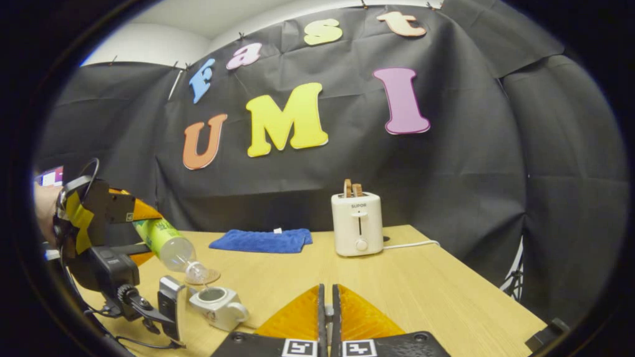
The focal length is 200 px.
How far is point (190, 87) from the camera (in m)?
0.877
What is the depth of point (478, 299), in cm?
19.6
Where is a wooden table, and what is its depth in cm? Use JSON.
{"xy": [460, 306], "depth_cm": 19.8}
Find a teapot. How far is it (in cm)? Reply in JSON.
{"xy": [218, 303], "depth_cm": 18.4}
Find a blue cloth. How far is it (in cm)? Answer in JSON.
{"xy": [262, 240], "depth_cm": 62.2}
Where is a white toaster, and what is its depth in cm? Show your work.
Location: (357, 223)
Edges: (333, 226), (381, 222)
Apparent span = √((381 − 333)² + (226 − 222)²) = 48 px
Physical span ≈ 11.9 cm
Depth = focal length × physical span ÷ apparent span = 200 × 11.9 ÷ 48 = 49.6 cm
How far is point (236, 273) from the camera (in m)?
0.393
